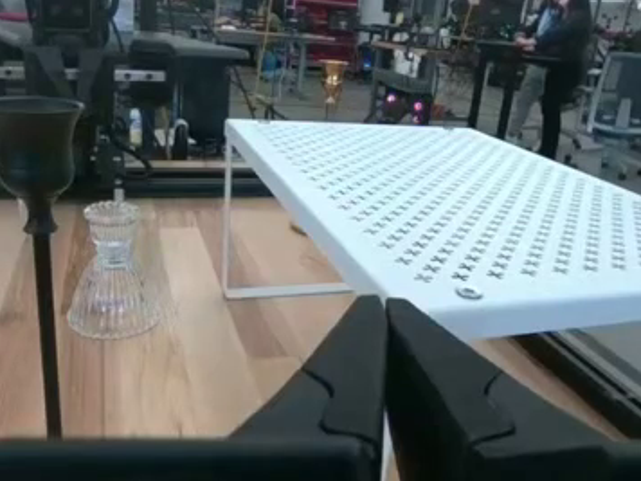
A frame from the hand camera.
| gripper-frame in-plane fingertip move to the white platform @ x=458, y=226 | right: 2.0in, down: 1.7in |
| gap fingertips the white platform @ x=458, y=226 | 7.0in |
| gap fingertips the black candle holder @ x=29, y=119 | 5.3in |
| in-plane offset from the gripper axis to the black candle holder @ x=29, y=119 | left: 4.0in, up: 0.9in |
